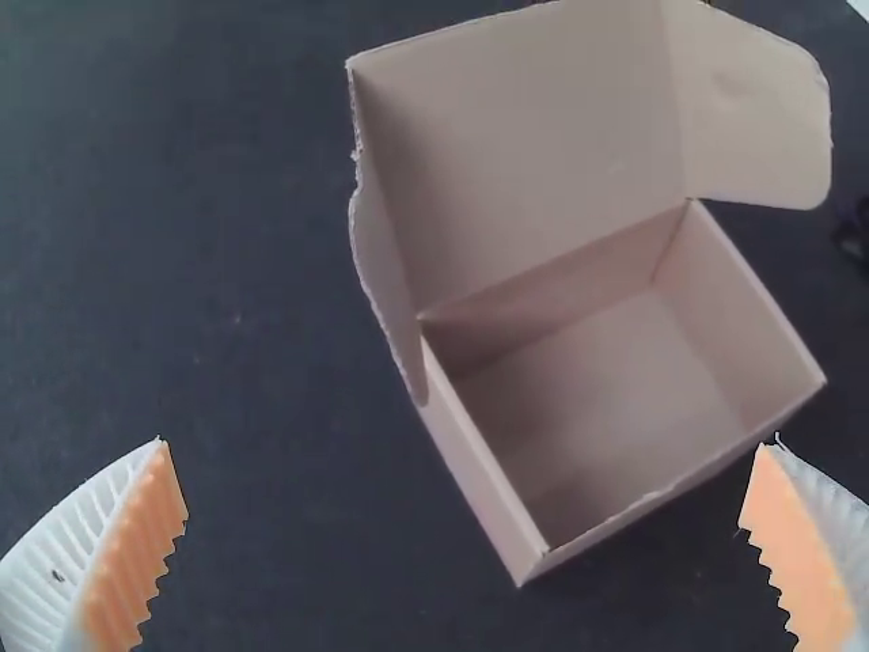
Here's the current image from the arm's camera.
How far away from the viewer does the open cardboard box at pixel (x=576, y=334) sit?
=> 446 mm.
